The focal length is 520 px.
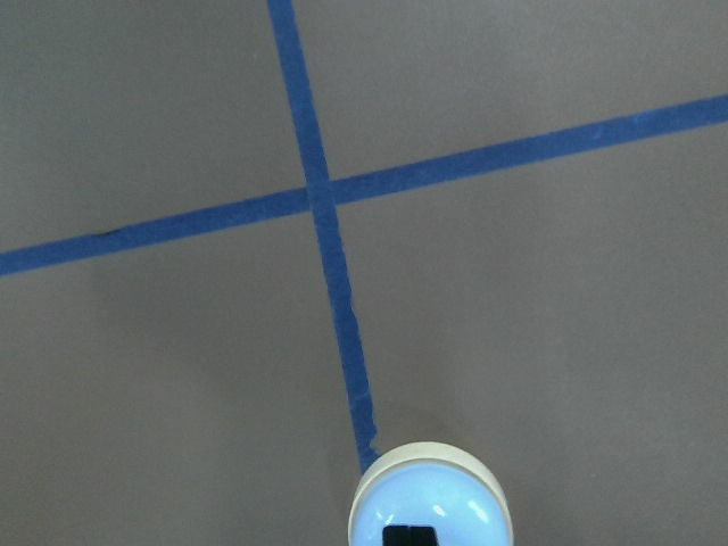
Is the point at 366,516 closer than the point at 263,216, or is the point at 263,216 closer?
the point at 366,516

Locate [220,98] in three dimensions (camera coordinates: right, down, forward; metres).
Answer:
(-0.059, -0.071, 0.214)

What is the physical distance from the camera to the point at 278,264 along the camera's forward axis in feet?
0.706

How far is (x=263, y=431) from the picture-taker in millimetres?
219

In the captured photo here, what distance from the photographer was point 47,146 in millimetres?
223

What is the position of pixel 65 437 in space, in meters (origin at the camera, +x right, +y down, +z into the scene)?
(-0.131, 0.073, 0.229)

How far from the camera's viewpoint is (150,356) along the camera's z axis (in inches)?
8.78

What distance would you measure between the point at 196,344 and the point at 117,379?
0.039 m

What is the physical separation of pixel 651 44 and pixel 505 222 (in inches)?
3.36

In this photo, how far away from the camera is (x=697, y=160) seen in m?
0.198

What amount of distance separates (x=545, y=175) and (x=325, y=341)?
0.109 m

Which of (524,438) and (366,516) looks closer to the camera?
(366,516)

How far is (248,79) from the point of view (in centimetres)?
21.2

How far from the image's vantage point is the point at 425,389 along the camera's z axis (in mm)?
212

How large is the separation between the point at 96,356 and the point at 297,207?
0.109 meters

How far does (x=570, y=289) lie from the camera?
0.205 metres

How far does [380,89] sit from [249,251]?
84mm

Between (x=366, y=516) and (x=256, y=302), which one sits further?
(x=256, y=302)

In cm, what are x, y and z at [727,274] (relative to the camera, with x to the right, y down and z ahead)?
(13.8, 0.1, 19.9)

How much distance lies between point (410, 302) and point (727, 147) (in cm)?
13.3

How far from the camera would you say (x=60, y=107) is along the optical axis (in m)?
0.222
